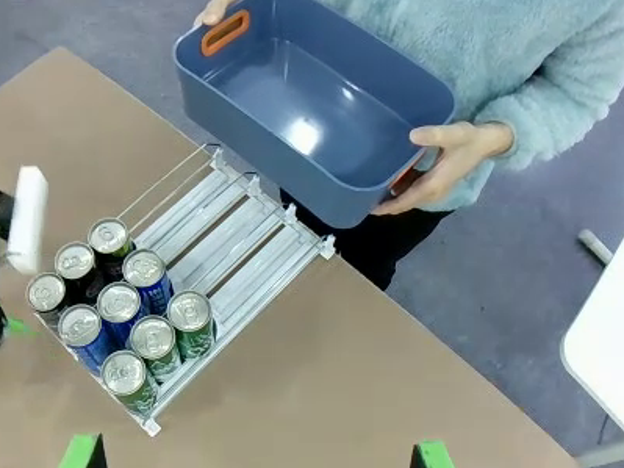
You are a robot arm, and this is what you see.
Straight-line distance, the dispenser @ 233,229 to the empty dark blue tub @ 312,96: 0.245 meters.
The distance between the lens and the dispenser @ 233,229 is 0.841 meters.
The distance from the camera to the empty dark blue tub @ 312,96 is 0.708 meters.
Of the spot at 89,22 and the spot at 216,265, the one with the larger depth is the spot at 89,22.
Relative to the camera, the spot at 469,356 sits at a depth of 1.778 meters.
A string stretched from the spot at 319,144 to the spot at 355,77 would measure 0.110 meters.
